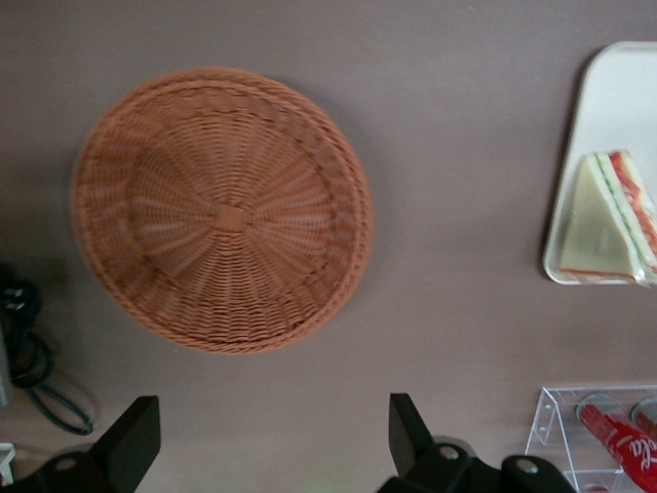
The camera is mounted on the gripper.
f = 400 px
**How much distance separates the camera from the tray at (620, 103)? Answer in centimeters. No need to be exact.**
42cm

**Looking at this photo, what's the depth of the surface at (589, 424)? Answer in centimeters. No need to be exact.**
56cm

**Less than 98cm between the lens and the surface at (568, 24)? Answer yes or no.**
Yes

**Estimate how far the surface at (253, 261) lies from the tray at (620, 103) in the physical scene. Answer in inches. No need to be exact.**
17in

